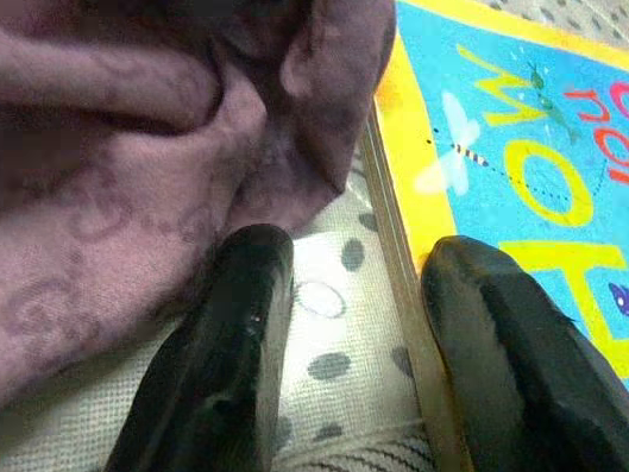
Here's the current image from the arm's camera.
The estimated depth of the point at [509, 312] from the camera is 6.9 cm.
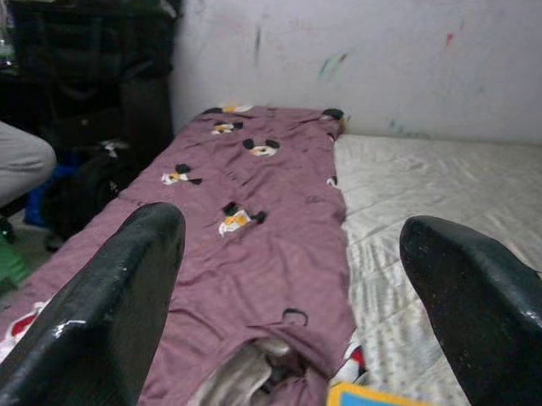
The estimated depth of the point at [479, 351] from the camera is 6.7 cm.
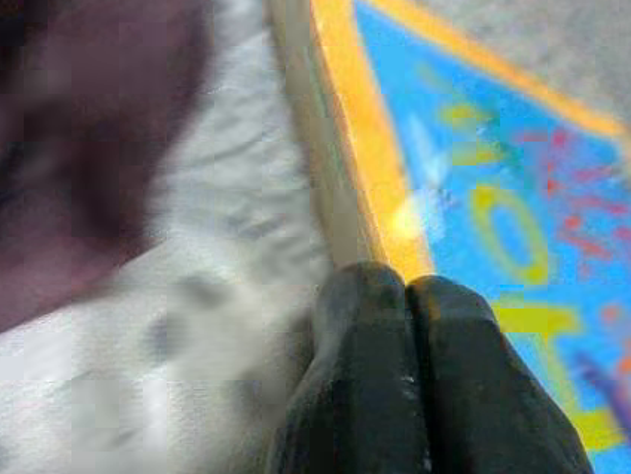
The estimated depth of the point at [192, 424] from the camera is 8.6 cm.
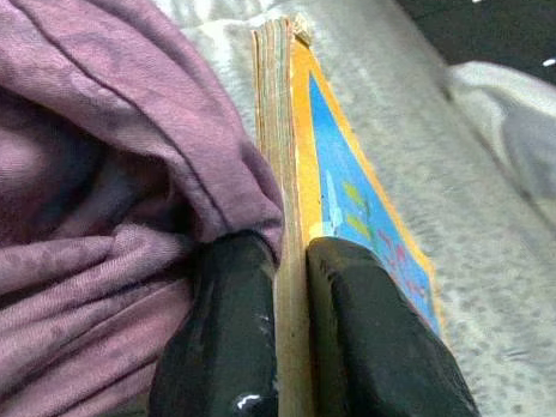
The estimated depth of the point at [285, 152] from the camera is 12.0 cm.
